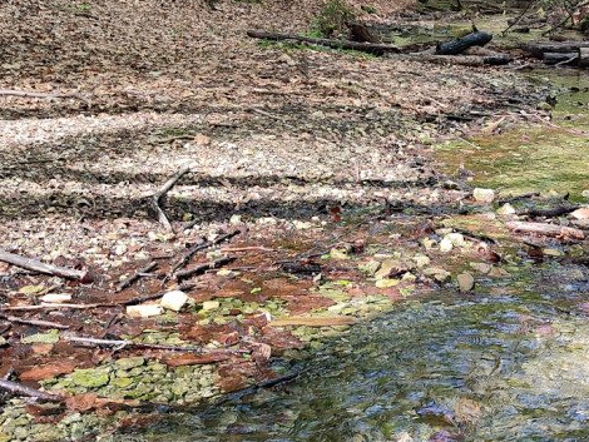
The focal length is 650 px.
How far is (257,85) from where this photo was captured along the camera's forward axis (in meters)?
8.19

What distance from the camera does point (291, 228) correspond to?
15.4ft

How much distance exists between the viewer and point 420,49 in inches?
492

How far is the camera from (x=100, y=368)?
3.14m

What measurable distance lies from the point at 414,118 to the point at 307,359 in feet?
16.2

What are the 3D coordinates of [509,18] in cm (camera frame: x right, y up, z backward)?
(725, 684, -2051)

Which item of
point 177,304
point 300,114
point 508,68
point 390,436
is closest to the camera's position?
point 390,436

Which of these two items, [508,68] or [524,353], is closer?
[524,353]

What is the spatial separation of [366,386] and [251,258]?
5.01 ft

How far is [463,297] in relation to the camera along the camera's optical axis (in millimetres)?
3645

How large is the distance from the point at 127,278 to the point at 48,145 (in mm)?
2222

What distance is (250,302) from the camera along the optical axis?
12.2ft

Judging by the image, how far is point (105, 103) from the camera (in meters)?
6.95

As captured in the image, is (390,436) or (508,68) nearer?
(390,436)

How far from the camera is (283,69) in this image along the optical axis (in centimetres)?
919

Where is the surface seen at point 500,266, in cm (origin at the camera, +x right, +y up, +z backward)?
(129, -29, -398)

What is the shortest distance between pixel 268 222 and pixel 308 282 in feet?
3.15

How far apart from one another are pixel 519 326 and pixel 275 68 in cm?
668

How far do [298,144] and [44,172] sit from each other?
2.13 m

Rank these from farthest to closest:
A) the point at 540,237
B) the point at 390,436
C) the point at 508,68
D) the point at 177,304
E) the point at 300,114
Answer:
the point at 508,68 > the point at 300,114 > the point at 540,237 > the point at 177,304 > the point at 390,436

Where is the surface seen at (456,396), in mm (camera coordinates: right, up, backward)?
(696, -736, -2795)

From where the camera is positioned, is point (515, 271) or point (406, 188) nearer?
point (515, 271)

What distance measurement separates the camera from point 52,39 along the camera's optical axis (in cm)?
901
